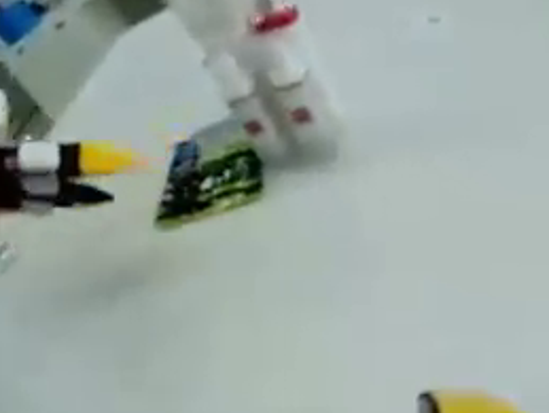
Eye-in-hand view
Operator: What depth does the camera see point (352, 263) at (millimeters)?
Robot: About 306 millimeters
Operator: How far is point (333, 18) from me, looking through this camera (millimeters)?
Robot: About 587 millimeters
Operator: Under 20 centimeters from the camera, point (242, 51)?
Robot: No
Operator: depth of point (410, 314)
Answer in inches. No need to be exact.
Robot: About 10 inches
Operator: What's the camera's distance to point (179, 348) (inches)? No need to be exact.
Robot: About 12 inches
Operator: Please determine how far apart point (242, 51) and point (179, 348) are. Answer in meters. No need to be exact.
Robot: About 0.24 meters
